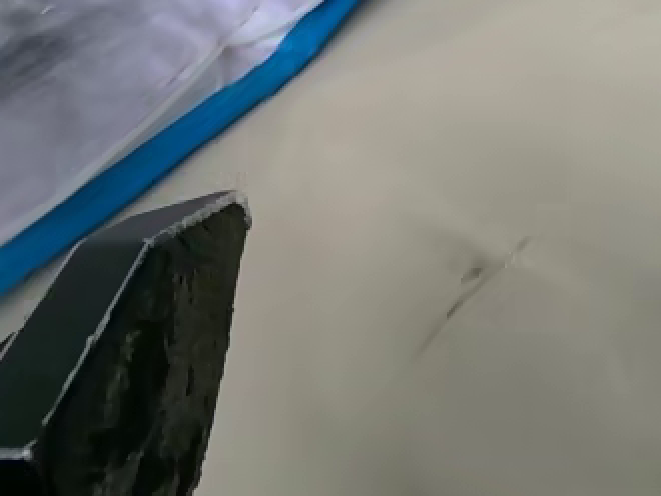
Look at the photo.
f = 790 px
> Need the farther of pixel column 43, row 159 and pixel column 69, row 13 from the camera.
pixel column 69, row 13
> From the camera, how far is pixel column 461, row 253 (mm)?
158
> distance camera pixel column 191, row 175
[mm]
186
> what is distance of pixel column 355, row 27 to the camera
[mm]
195
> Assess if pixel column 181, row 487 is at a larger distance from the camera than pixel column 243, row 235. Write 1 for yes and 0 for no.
0
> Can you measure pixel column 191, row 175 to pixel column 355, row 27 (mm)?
55
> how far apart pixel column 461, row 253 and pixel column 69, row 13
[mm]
141
